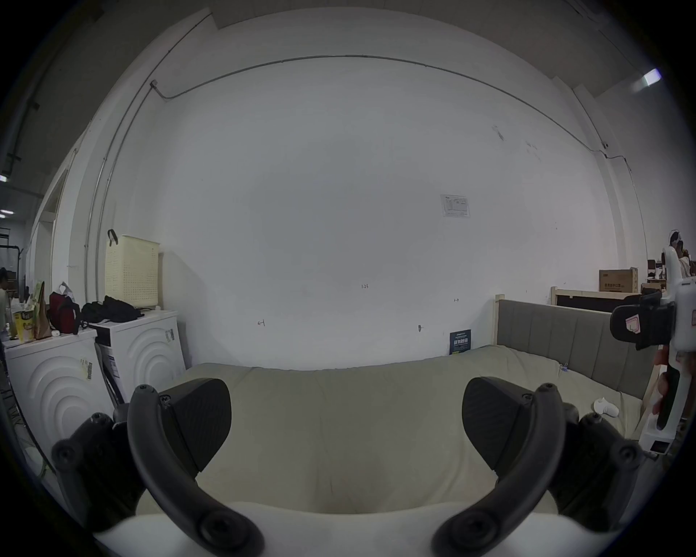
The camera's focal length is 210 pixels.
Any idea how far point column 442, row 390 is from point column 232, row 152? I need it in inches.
75.9 inches.
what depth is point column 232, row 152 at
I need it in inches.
46.0 inches.
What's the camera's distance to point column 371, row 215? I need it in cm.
120.4 centimetres.
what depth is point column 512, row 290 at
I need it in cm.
124.7 centimetres.
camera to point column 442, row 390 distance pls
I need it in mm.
746 millimetres.
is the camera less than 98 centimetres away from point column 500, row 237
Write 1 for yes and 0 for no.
0
